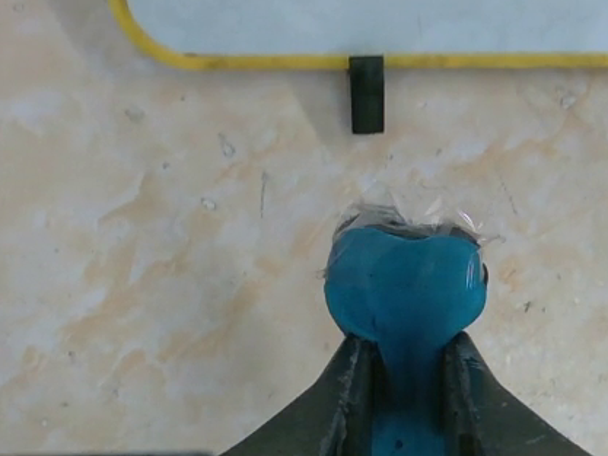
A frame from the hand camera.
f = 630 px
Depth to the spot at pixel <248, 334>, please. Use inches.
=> 10.1 inches.
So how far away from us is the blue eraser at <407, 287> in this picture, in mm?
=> It's about 125 millimeters away.
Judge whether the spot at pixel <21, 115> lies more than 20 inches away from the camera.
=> no
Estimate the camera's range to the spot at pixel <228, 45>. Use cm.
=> About 24.3 centimeters.
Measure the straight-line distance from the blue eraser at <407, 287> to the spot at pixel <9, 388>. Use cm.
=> It comes to 18.6 centimeters.
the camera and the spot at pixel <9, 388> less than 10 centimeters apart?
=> no
